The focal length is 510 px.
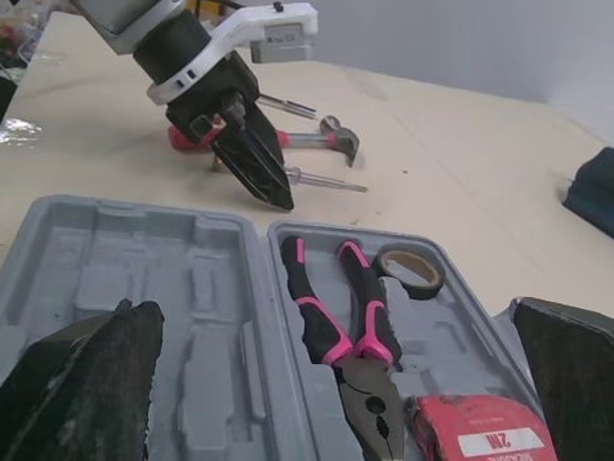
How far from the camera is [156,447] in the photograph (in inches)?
7.03

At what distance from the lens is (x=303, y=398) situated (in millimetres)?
207

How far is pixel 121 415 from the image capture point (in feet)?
0.244

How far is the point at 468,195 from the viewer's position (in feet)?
1.572

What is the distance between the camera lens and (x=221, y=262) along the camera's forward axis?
281 mm

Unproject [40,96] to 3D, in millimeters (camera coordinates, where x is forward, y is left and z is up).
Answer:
(427, 222, 111)

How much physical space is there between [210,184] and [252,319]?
6.00 inches

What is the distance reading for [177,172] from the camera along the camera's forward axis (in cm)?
37.1

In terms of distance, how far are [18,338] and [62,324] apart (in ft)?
0.066

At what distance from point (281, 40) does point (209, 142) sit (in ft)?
0.262

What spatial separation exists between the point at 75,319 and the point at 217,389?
0.074 metres

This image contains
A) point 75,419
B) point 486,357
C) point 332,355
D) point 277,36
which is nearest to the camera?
point 75,419

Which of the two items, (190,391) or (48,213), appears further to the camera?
(48,213)

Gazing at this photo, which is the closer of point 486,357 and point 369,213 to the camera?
point 486,357

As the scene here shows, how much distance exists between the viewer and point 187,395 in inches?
7.71

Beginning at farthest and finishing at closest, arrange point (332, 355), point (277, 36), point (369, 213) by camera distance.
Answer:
point (369, 213) → point (277, 36) → point (332, 355)

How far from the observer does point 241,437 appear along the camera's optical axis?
190 mm

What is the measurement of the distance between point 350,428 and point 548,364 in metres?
0.133

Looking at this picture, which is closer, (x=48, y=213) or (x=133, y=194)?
(x=48, y=213)

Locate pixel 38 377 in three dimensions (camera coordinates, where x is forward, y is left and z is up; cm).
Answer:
(6.2, 3.4, -1.8)

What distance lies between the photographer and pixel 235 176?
1.155 feet

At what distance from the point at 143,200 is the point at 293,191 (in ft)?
0.373

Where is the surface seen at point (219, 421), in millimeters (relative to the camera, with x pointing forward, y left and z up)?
(190, 34, -73)
